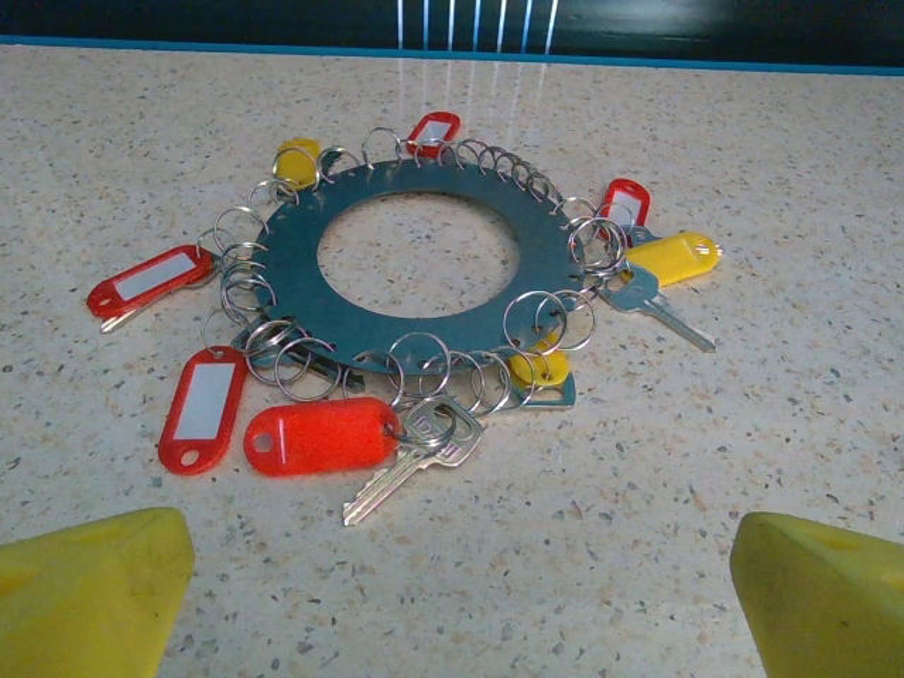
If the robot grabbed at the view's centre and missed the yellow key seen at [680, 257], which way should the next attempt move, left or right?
right

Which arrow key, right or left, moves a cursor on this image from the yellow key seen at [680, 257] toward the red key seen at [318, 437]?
left

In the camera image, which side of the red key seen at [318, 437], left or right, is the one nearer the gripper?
right

